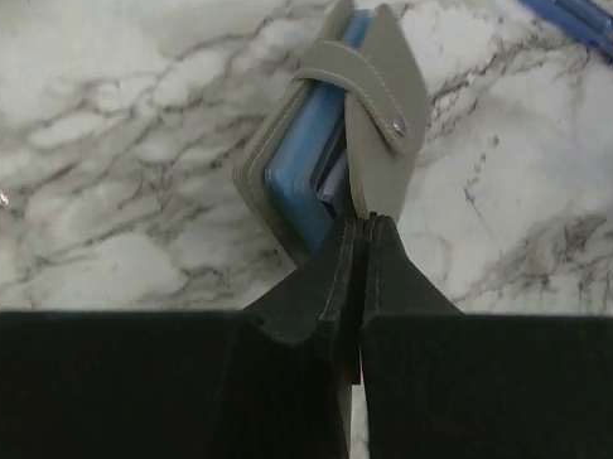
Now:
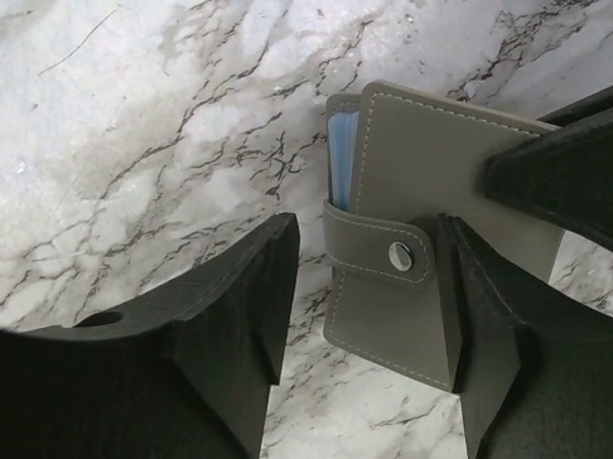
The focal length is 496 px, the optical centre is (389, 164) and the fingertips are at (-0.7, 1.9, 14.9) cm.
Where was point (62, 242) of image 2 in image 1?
[128, 86]
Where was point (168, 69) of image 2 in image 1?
out of view
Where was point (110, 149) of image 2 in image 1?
[196, 23]
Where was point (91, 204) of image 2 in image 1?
[167, 61]
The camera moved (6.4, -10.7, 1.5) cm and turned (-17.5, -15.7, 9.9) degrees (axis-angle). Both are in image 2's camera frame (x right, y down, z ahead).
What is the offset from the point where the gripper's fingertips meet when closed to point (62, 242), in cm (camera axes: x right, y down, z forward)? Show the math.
Match in image 1: (128, 86)
Lens distortion: small
With the camera's turn undone = (128, 86) rotated by (17.5, 15.7, -9.9) degrees = (248, -29)
Disparity in y = -29 - 242 = -271 px
Pixels from centre = -29 - 164 = -193 px
Depth = (focal length × move down - pixels from centre × move ahead) / disparity = (496 × (-10.7) - (-193) × 1.5) / (-271) = (-5307.2 - (-289.5)) / (-271) = -5017.7 / (-271) = 18.5 cm
Right of the camera = (x - centre x) × depth / focal length = (62 - 389) × 18.5 / 496 = -12.2 cm
Down from the camera = (y - centre y) × depth / focal length = (242 - 164) × 18.5 / 496 = 2.9 cm
Offset = (right, down, depth) - fingertips = (-12.2, 2.9, 18.5) - (-0.7, 1.9, 14.9) = (-11.5, 1.0, 3.6) cm
Between the fingers? no
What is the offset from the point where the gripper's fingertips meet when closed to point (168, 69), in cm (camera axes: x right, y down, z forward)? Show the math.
Match in image 1: out of view, so can't triangulate
Estimated depth ≈ 18.4 cm
Right of the camera = (x - centre x) × depth / focal length = (168 - 389) × 18.4 / 496 = -8.2 cm
Down from the camera = (y - centre y) × depth / focal length = (69 - 164) × 18.4 / 496 = -3.5 cm
Offset = (right, down, depth) - fingertips = (-8.2, -3.5, 18.4) - (-0.7, 1.9, 14.9) = (-7.5, -5.4, 3.5) cm
Between the fingers? no
